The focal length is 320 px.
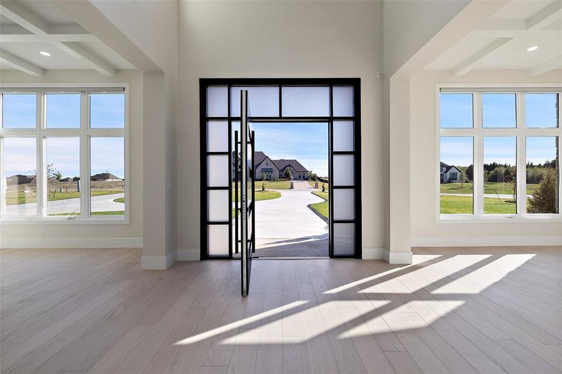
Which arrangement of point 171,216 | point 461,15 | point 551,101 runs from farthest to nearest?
point 551,101 → point 171,216 → point 461,15

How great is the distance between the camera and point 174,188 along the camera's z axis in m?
4.72

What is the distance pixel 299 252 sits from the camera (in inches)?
208

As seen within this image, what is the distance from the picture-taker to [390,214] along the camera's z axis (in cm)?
459

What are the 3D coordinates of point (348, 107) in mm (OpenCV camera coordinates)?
(1049, -1238, 4938)

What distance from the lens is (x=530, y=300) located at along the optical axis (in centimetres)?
313

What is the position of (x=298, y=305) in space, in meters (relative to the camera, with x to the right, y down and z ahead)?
(0.17, 1.13, 3.03)

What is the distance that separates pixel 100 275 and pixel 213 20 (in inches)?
155

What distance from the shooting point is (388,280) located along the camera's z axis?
12.3 ft

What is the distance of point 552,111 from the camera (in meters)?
5.94

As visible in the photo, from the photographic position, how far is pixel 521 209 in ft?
19.3

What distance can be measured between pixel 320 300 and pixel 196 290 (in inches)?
53.0

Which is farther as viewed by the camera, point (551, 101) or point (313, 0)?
point (551, 101)

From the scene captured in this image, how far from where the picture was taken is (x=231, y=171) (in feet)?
15.9

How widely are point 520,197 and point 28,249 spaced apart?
8968 millimetres

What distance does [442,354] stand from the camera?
7.05 feet

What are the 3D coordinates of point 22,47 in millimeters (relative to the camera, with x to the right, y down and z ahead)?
(-3862, -2089, 4730)

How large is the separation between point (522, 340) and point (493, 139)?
4.62 metres

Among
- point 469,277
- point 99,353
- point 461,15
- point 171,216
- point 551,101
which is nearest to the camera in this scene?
point 99,353

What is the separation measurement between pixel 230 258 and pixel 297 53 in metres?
3.28

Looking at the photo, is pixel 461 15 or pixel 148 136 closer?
pixel 461 15

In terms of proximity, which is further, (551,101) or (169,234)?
(551,101)

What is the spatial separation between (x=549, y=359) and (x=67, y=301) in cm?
406
